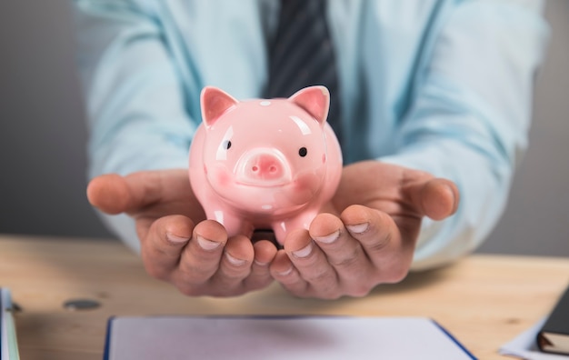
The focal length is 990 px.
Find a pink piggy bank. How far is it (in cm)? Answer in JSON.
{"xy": [265, 161], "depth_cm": 60.1}
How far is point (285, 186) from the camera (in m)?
0.613
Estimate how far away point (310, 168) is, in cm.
61.9
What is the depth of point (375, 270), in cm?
66.8
